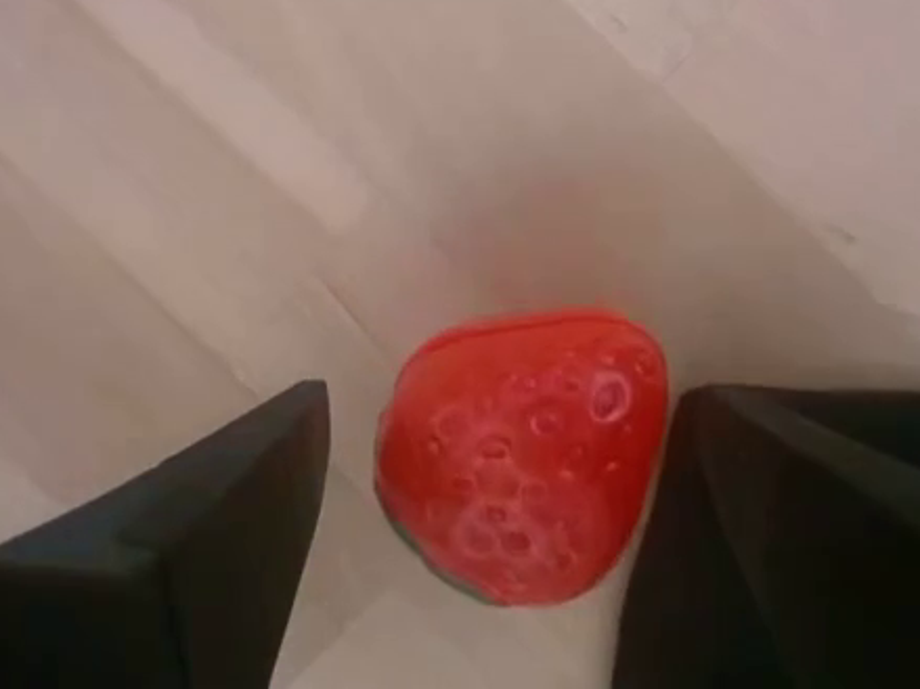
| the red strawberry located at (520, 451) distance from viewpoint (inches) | 3.8 |
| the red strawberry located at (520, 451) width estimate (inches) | 1.7 |
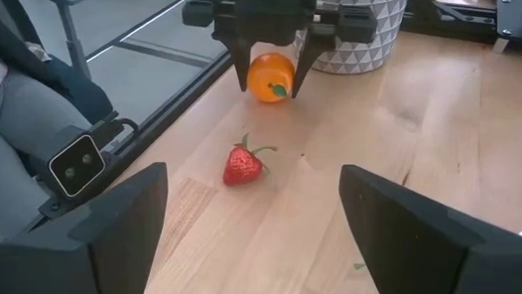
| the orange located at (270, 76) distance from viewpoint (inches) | 13.5 |
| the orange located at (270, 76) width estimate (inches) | 1.9 |
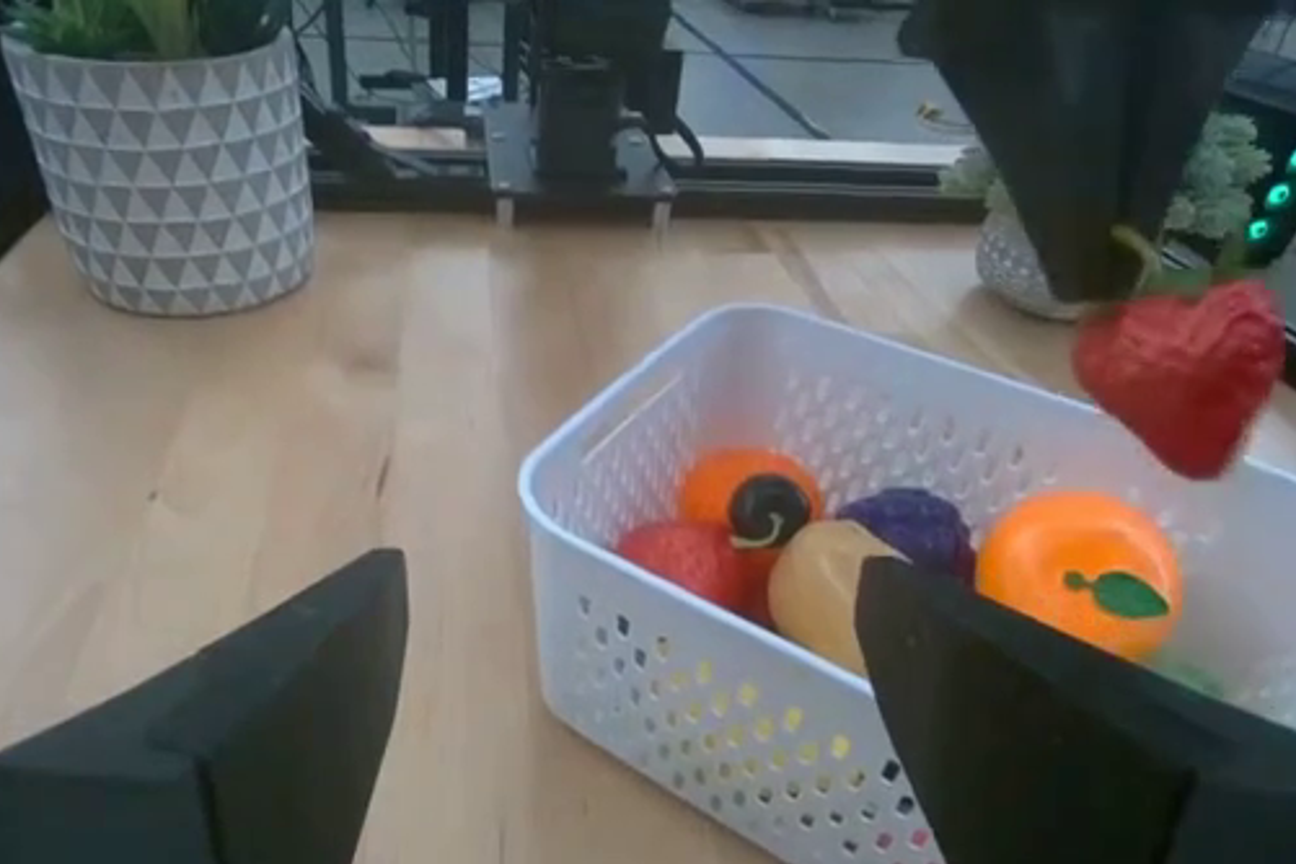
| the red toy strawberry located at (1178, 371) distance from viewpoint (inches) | 5.9 |
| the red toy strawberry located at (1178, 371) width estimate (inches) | 1.2 |
